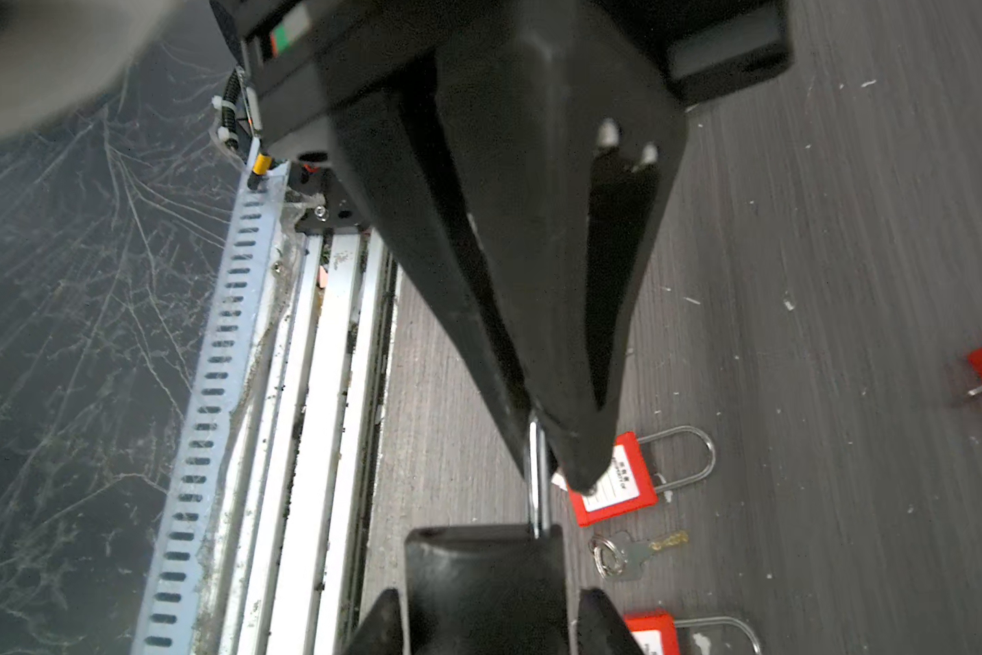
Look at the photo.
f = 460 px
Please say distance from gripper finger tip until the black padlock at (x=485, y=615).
0.9 centimetres
